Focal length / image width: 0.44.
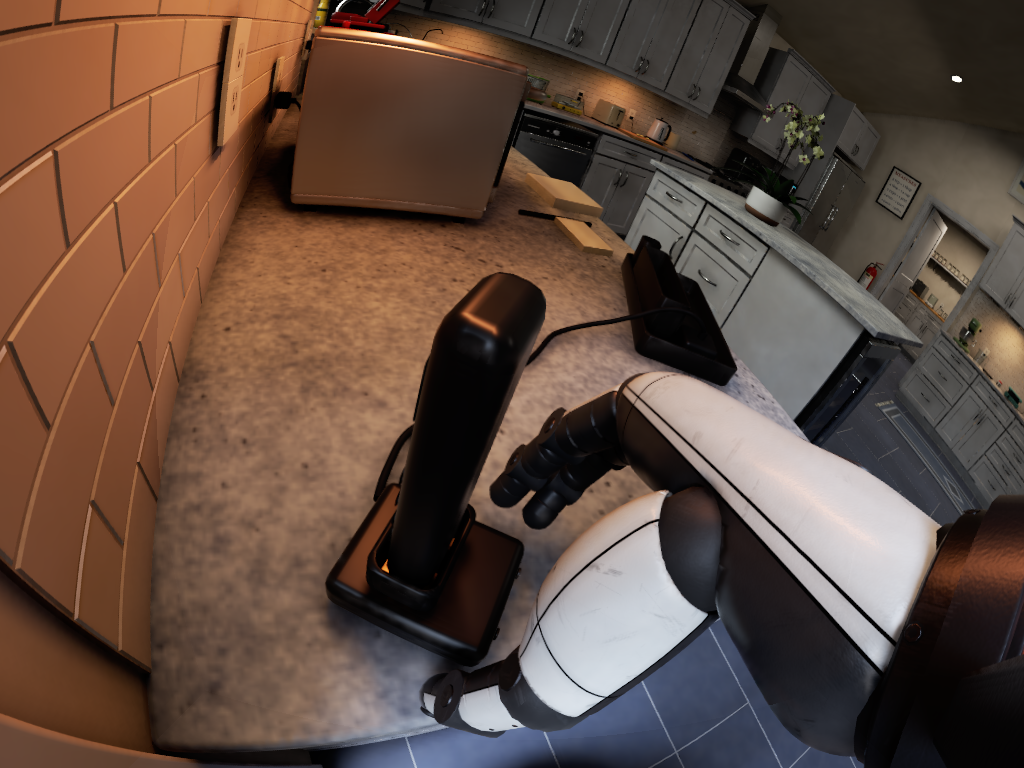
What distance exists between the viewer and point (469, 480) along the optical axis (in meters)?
0.147

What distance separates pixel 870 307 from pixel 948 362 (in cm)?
321.8

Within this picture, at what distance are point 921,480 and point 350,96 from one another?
13.694 ft

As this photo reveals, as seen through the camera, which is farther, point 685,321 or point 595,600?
point 685,321

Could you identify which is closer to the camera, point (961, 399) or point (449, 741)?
point (449, 741)

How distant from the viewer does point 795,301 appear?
5.141 ft

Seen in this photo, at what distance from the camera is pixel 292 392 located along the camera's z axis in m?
0.309

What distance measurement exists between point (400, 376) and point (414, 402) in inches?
1.19

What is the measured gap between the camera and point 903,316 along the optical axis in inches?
209.20

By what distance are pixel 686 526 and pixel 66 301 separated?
0.699 ft

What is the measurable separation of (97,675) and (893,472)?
12.380 feet

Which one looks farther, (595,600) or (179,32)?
(179,32)

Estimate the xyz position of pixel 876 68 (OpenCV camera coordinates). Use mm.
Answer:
(3770, -3263, 2773)

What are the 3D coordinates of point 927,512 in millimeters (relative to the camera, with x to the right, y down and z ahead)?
(2995, 926, 2199)

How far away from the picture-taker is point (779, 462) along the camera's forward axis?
3.33 inches

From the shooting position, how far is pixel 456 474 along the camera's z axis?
0.139 metres

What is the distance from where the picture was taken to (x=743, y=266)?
70.39 inches

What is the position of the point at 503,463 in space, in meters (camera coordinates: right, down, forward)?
(-0.006, 0.057, 0.323)

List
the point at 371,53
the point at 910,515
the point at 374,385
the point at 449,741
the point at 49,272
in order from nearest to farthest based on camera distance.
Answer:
the point at 910,515, the point at 49,272, the point at 374,385, the point at 371,53, the point at 449,741

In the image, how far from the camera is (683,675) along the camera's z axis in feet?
3.578

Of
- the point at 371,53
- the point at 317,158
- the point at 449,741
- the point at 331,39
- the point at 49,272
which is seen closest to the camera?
the point at 49,272

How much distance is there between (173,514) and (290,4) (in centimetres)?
83.7

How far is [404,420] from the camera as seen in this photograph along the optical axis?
32.5 centimetres
